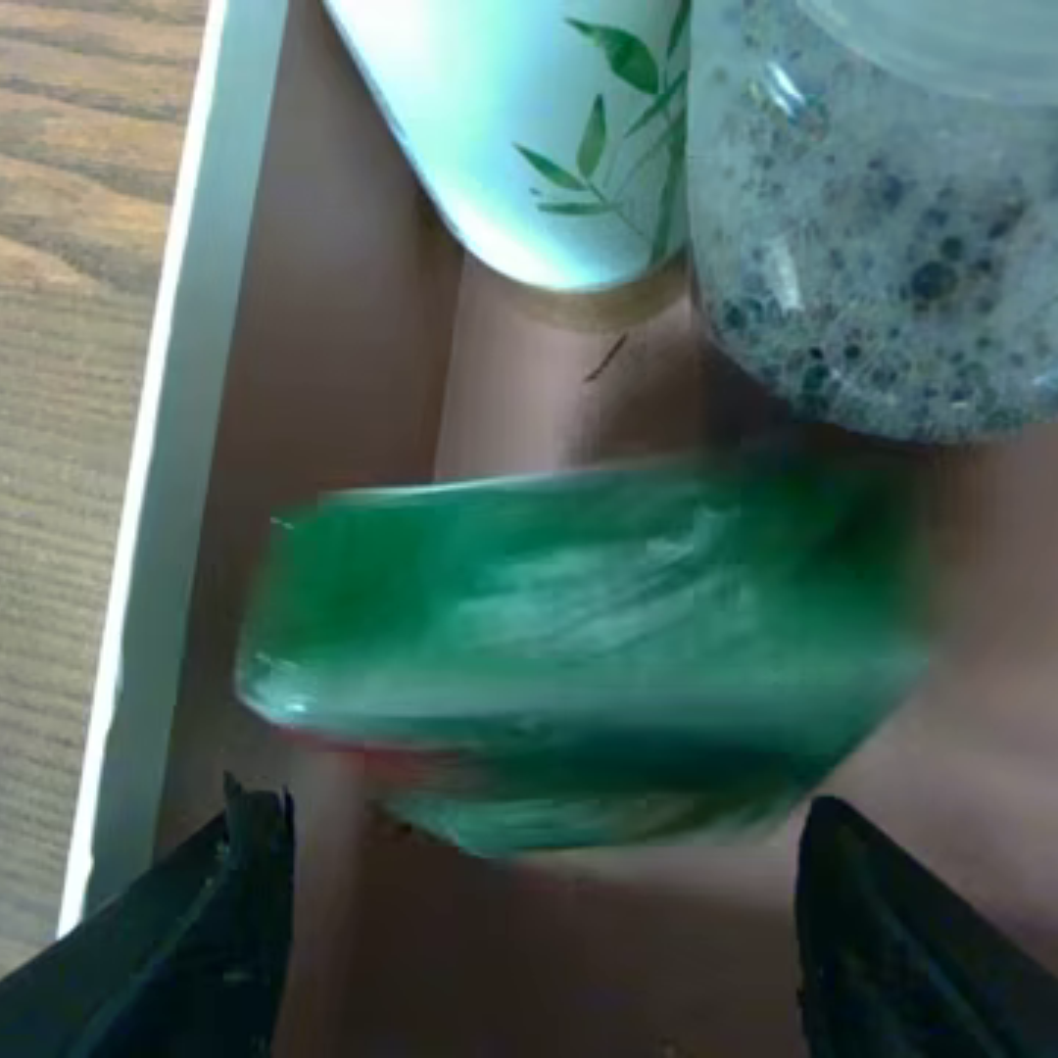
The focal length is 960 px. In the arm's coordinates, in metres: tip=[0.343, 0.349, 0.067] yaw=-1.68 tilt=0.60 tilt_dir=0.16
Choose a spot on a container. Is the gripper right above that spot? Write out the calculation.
Container: pixel (980, 163)
Where the gripper would land: (619, 784)
Offset right in the image ≈ 0.036 m
Offset up in the image ≈ 0.055 m
Image right, in the arm's axes = (cos(yaw), sin(yaw)) = (cos(-1.68), sin(-1.68)) = (-0.109, -0.994)
Image up, in the arm's axes = (-sin(yaw), cos(yaw)) = (0.994, -0.109)
Move = offset right × image right + offset up × image up = 0.036 × (-0.109, -0.994) + 0.055 × (0.994, -0.109) = (0.051, -0.042) m
Target = tip + move = (0.343, 0.349) + (0.051, -0.042) = (0.394, 0.307) m
Length of the move = √(0.051² + (-0.042)²) = 0.066 m
Lined up (within 0.02 m)? 0.066 ≥ 0.02, so no
